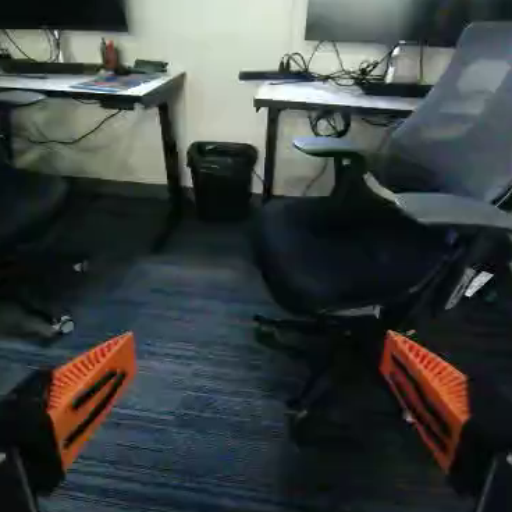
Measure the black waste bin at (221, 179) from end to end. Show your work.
Real size ~ 45.0 cm
Edges: (219, 222), (223, 142)
Apparent size = sqrt((223 - 219)**2 + (222 - 142)**2) = 80 px
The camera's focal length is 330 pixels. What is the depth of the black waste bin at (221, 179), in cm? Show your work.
Depth = focal length * real size / apparent size = 330 * 45.0 / 80 = 185.6 cm
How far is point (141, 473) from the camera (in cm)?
92.0
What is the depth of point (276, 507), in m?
0.868
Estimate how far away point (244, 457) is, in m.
0.964
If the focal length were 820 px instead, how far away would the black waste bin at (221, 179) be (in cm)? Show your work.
Depth = focal length * real size / apparent size = 820 * 45.0 / 80 = 461.2 cm
